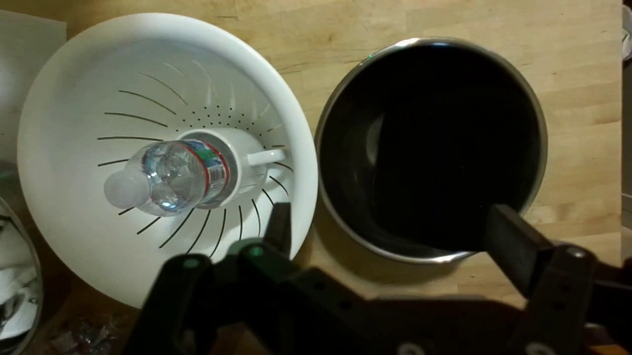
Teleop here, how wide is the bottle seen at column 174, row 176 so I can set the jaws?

I'd put it at 6.2 cm.

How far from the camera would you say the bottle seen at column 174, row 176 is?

28.9 cm.

